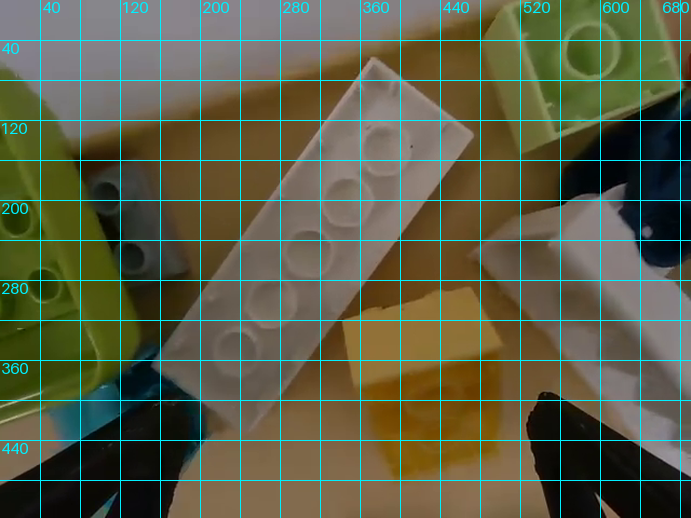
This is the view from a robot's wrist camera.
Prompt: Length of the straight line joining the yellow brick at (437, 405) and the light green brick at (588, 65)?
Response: 0.087 m.

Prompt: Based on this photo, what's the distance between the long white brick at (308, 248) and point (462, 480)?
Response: 0.083 m.

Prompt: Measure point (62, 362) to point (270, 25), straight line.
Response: 0.104 m.

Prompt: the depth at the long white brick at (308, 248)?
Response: 0.108 m.

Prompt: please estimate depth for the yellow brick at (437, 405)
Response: 0.098 m.

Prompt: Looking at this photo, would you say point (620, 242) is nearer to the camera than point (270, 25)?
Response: Yes.

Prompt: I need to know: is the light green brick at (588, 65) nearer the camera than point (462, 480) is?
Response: Yes.

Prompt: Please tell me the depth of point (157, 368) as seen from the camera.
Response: 0.107 m.

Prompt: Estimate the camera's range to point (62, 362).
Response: 0.104 m.

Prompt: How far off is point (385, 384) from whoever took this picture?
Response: 0.089 m.

